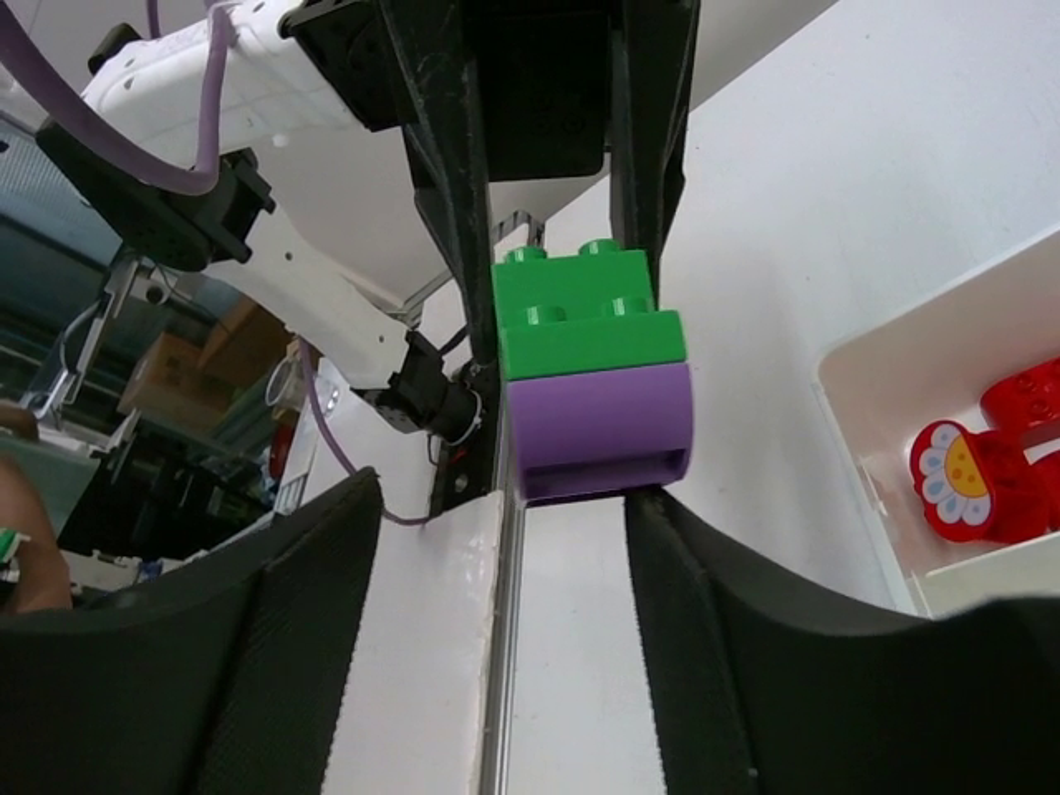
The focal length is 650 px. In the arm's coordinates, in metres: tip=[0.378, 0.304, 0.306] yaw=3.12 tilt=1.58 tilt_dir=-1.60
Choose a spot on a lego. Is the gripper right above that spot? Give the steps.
Lego: pixel (580, 313)
Where the gripper would land: (933, 718)
Offset right in the image: about 0.041 m (as if seen from straight overhead; perspective puts the point's pixel left of the landing spot)
Offset up in the image: about 0.009 m
Image right, in the arm's axes = (cos(yaw), sin(yaw)) = (cos(3.12), sin(3.12)) = (-1.000, 0.022)
Image up, in the arm's axes = (-sin(yaw), cos(yaw)) = (-0.022, -1.000)
Move = offset right * image right + offset up * image up = 0.041 * (-1.000, 0.022) + 0.009 * (-0.022, -1.000) = (-0.041, -0.008) m
Goal = tip + move = (0.378, 0.304) + (-0.041, -0.008) = (0.337, 0.296) m
Distance to move = sqrt((-0.041)^2 + (-0.008)^2) = 0.042 m
Lined up (within 0.02 m)? 0.042 >= 0.02, so no
